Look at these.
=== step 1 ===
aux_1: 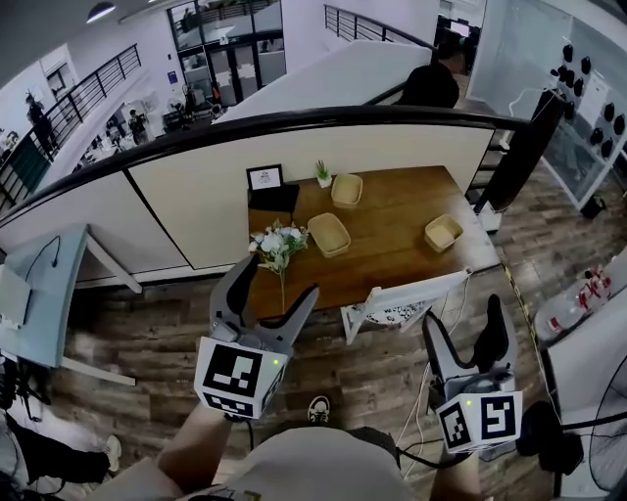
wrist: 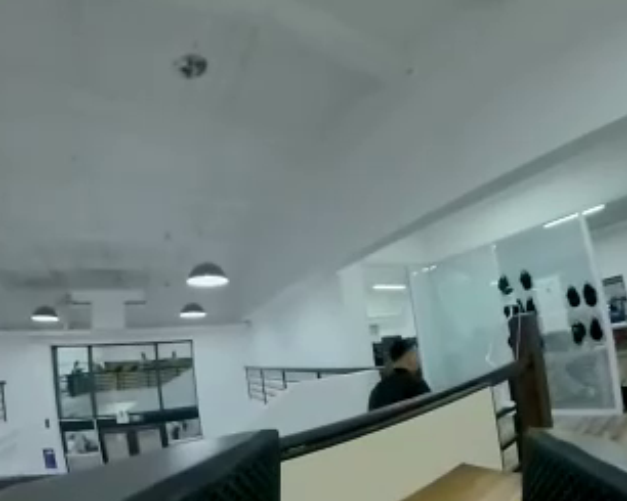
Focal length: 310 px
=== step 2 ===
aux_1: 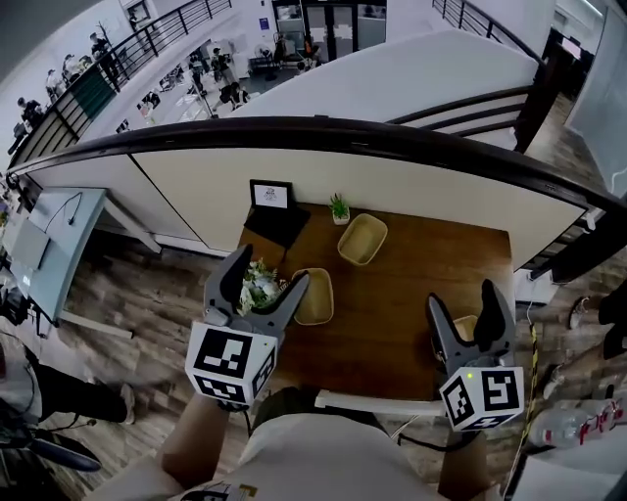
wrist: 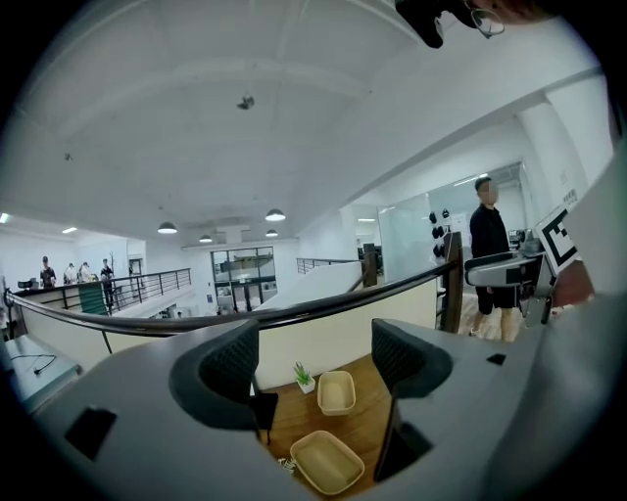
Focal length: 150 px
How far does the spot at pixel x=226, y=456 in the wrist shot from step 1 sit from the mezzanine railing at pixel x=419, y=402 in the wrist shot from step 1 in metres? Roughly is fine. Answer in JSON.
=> {"value_m": 1.1}
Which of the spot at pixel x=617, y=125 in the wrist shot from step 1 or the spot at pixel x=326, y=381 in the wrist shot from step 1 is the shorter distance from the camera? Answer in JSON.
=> {"value": "spot at pixel x=617, y=125 in the wrist shot from step 1"}
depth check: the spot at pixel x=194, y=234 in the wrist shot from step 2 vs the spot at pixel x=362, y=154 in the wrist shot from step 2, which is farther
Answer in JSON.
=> {"value": "spot at pixel x=194, y=234 in the wrist shot from step 2"}
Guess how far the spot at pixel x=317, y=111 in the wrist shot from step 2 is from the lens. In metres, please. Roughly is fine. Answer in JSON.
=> {"value_m": 1.9}
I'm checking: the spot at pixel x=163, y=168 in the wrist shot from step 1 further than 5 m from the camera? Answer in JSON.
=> {"value": false}
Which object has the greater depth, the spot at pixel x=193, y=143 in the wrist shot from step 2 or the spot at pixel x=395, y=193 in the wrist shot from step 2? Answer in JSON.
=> {"value": "spot at pixel x=395, y=193 in the wrist shot from step 2"}
